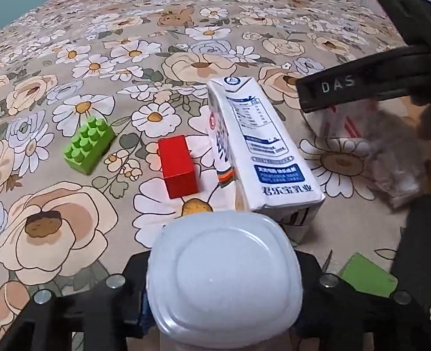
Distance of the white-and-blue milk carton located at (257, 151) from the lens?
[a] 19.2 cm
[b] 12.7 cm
b
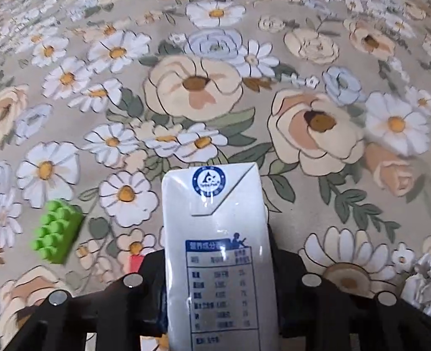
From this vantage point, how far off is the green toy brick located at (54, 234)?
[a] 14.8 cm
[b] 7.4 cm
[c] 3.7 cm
a
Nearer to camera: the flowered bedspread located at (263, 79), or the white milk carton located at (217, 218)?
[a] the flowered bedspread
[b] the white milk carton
b
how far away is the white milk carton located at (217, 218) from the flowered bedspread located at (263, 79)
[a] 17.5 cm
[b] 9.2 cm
a
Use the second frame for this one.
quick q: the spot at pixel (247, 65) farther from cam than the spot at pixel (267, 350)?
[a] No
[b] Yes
b
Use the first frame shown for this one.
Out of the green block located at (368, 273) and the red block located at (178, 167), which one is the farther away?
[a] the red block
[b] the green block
a
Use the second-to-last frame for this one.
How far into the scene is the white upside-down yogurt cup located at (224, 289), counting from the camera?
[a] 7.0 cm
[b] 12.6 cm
a
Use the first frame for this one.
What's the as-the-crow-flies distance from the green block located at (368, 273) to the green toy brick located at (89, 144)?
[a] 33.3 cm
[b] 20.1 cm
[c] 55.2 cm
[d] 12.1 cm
b
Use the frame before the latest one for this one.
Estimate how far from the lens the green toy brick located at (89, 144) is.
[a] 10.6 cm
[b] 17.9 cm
b
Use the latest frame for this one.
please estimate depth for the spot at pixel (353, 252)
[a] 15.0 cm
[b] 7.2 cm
a
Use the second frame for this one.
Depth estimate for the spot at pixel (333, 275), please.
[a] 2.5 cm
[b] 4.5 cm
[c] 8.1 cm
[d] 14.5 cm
d
